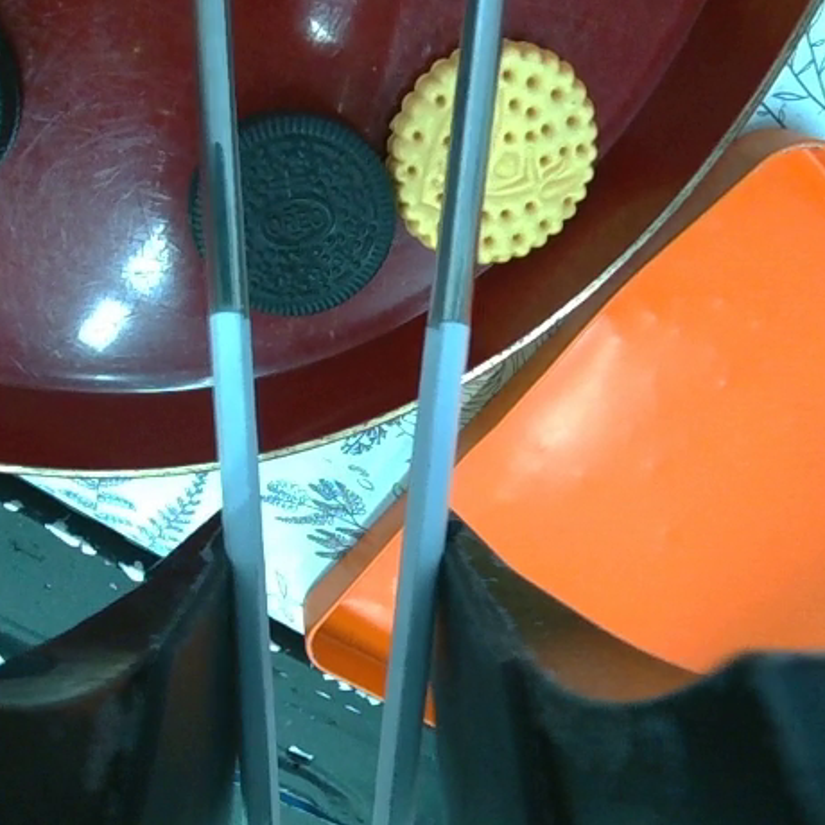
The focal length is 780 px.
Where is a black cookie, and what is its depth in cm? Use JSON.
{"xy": [296, 210], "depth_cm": 17.1}
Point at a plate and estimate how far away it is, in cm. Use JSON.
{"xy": [78, 345], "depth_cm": 19.4}
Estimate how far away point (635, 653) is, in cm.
7.9
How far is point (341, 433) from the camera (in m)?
0.19
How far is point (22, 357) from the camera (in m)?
0.19
